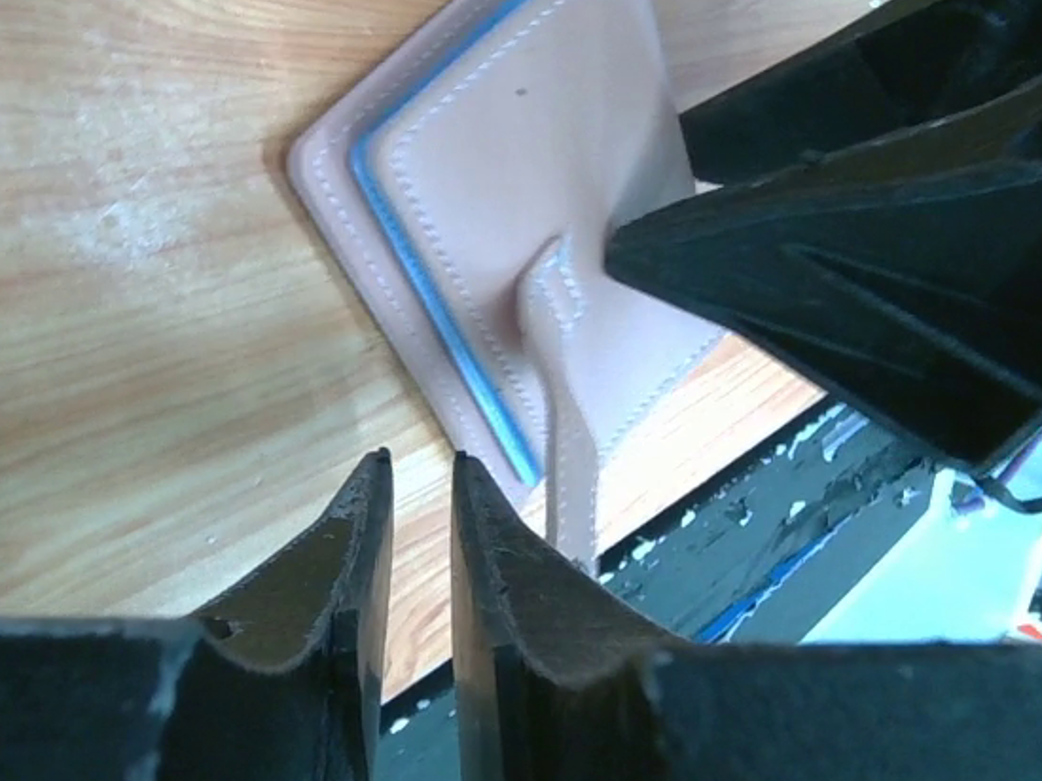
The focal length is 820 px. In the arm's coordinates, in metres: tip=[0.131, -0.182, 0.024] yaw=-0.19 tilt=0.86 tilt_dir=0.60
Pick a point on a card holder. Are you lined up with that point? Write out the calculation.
Card holder: pixel (501, 146)
Where the gripper would land if it went straight down: (361, 436)
Offset right in the picture ≈ 0.017 m
Offset up in the picture ≈ 0.057 m
Picture right, in the arm's axes = (cos(yaw), sin(yaw)) = (cos(-0.19), sin(-0.19)) = (0.982, -0.189)
Picture up, in the arm's axes = (-sin(yaw), cos(yaw)) = (0.189, 0.982)
Move = offset right · picture right + offset up · picture up = 0.017 · (0.982, -0.189) + 0.057 · (0.189, 0.982) = (0.027, 0.053) m
Target = tip + move = (0.131, -0.182) + (0.027, 0.053) = (0.158, -0.129) m
Distance to move = √(0.027² + 0.053²) = 0.059 m
Lined up (within 0.02 m)? 0.059 ≥ 0.02, so no
